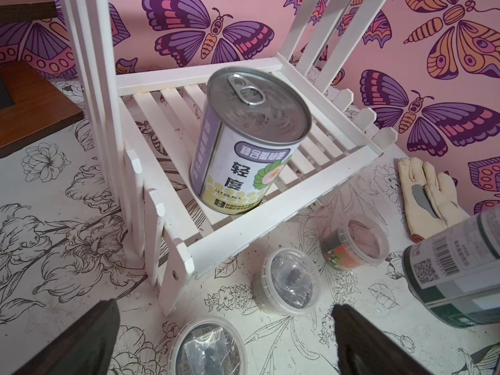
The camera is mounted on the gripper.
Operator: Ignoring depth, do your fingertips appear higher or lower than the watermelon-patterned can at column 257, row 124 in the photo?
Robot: lower
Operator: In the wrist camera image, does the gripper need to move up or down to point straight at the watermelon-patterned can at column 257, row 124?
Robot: up
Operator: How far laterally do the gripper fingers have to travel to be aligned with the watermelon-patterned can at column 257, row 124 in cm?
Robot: right by 2.0
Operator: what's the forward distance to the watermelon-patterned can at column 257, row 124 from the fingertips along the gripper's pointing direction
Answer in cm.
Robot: 8.2
